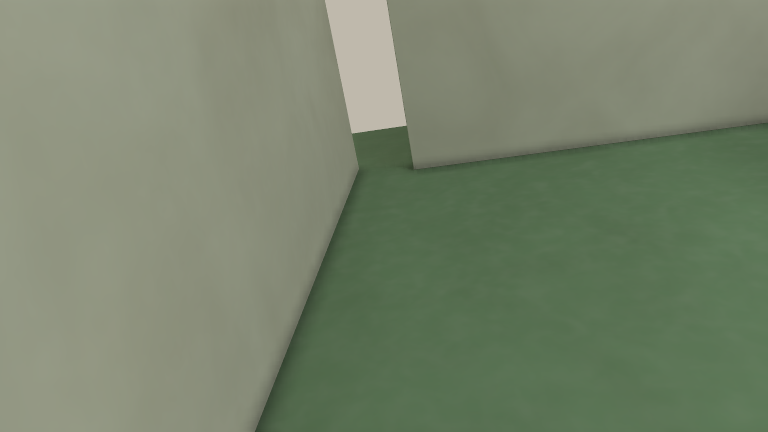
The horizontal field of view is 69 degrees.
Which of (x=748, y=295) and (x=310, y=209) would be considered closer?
(x=748, y=295)

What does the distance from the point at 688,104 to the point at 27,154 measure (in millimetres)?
1574

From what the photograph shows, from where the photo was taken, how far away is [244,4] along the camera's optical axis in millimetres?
938

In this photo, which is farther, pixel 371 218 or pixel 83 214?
pixel 371 218

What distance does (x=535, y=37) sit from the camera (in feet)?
4.861

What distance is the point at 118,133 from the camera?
55.1 cm

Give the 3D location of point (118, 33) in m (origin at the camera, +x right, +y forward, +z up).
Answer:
(-0.273, 0.571, 0.188)

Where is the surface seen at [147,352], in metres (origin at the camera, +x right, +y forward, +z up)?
(-0.237, 0.555, -0.137)

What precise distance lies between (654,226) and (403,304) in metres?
0.535

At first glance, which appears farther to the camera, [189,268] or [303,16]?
[303,16]

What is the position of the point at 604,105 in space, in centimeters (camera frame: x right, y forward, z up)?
(61.2, 153.9, 30.7)

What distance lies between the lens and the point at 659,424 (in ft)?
2.206

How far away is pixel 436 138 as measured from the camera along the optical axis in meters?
1.622

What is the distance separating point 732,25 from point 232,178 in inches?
53.12

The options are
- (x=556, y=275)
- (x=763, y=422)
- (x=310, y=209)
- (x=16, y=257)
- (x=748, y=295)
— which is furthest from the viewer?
(x=310, y=209)

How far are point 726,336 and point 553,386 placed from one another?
265 mm

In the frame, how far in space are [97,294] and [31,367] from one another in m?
0.091

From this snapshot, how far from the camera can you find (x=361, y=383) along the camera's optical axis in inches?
32.83

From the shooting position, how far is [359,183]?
1645 millimetres

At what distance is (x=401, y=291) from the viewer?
1.052 metres

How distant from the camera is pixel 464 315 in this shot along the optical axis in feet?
3.106

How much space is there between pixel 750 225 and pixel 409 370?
2.369 feet

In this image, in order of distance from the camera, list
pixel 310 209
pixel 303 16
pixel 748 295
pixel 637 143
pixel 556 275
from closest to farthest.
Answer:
pixel 748 295 < pixel 556 275 < pixel 310 209 < pixel 303 16 < pixel 637 143
